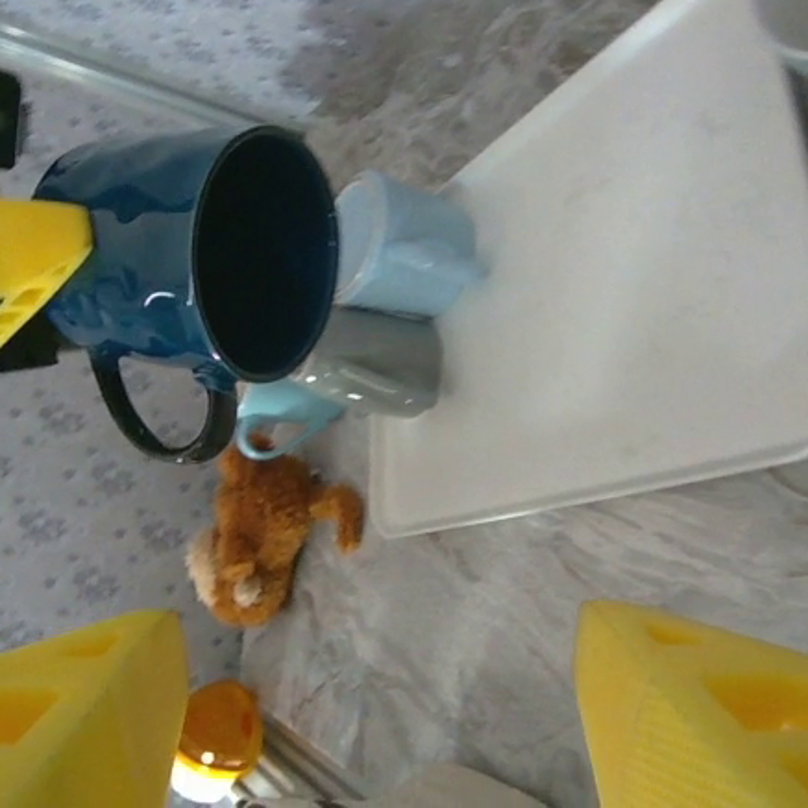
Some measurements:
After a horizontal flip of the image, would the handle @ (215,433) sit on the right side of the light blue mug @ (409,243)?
Yes.

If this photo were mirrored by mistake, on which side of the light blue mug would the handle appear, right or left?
Right.

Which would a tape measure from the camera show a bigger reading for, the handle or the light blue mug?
The light blue mug.

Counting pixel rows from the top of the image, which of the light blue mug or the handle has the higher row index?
The handle.

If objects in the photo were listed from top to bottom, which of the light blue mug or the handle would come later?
The handle.

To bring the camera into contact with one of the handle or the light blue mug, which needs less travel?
The handle.

